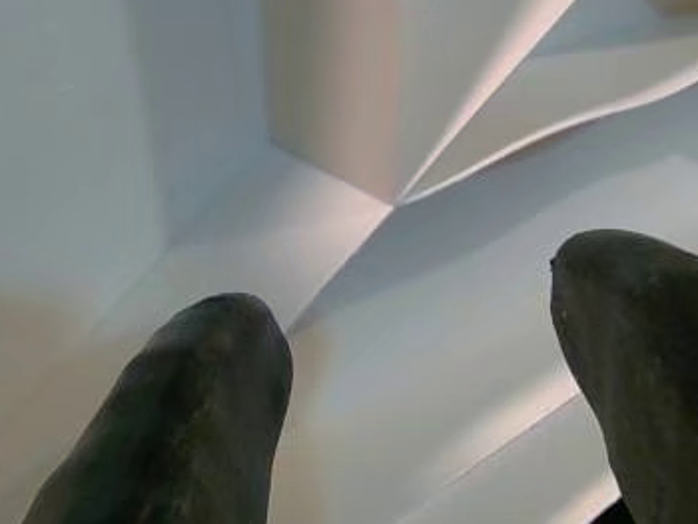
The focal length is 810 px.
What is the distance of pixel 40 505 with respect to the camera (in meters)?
0.067

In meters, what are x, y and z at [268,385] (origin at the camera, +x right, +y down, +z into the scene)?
(-0.009, 0.014, 0.093)

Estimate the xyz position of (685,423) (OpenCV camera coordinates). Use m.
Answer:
(0.028, 0.013, 0.068)

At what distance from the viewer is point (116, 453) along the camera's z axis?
0.220 ft

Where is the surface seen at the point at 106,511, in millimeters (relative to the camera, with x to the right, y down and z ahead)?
(-18, 19, 62)

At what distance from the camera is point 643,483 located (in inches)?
3.12

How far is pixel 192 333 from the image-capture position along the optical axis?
8.2cm

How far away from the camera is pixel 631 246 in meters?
0.087

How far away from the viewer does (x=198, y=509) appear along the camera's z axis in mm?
68

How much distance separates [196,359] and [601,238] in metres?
0.047

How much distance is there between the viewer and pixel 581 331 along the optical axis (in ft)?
0.304

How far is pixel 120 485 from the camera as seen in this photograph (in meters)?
0.064

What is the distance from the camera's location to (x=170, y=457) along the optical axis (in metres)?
0.067
